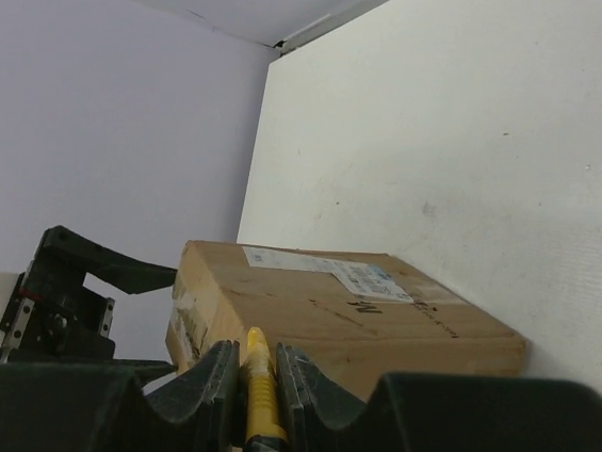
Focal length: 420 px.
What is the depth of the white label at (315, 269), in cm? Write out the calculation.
True span ~ 12.6 cm
Opposite edges: (247, 256), (399, 287)
Apparent span = sqrt((399 - 247)**2 + (287 - 256)**2) = 155 px
Depth = focal length * true span / apparent span = 420 * 12.6 / 155 = 34.1 cm
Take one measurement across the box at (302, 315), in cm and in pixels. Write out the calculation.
True span ~ 26.1 cm
Opposite edges: (173, 297), (524, 348)
Apparent span = sqrt((524 - 173)**2 + (348 - 297)**2) = 355 px
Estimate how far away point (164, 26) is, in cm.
77.2
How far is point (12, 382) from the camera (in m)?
0.038
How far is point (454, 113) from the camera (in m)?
0.393
